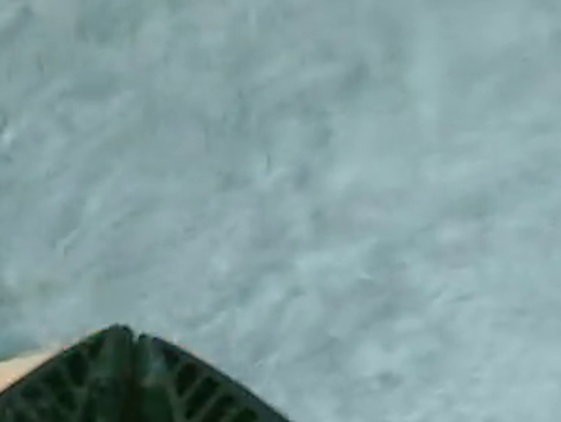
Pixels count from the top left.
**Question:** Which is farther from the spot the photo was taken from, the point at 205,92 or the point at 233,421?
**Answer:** the point at 205,92

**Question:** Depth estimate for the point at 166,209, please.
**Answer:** approximately 7.9 inches

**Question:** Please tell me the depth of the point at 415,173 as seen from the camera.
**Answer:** approximately 7.9 inches

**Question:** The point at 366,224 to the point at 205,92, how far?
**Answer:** approximately 1.9 inches

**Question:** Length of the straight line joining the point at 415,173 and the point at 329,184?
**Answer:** approximately 0.8 inches

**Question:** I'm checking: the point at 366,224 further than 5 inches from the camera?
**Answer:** yes

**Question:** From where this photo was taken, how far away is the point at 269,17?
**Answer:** approximately 7.7 inches

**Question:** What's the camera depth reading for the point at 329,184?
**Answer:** approximately 7.9 inches

